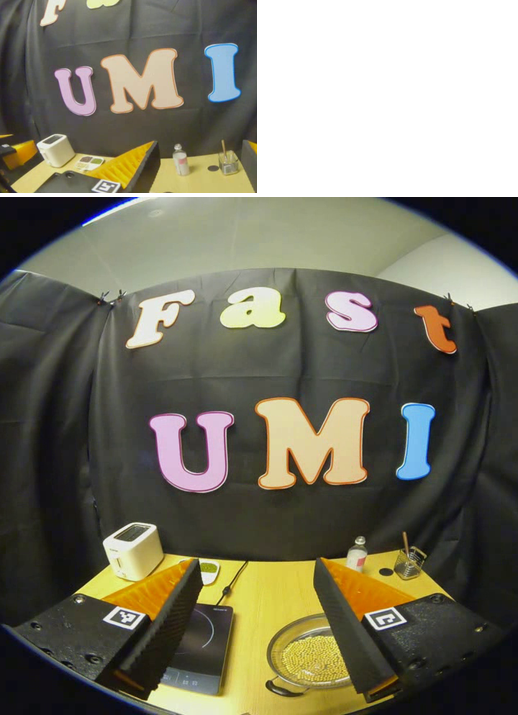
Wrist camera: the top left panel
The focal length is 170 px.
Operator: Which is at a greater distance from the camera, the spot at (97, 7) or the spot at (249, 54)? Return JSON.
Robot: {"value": "spot at (97, 7)"}
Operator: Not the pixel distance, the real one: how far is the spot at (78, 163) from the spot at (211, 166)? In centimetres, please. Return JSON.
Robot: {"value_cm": 73.5}
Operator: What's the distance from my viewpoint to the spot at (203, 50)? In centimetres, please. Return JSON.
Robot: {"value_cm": 67.9}
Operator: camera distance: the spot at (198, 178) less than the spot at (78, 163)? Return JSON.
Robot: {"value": true}
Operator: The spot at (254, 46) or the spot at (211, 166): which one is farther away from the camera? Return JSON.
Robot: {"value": "spot at (211, 166)"}
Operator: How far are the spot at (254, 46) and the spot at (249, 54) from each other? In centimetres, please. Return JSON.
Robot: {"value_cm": 5.5}
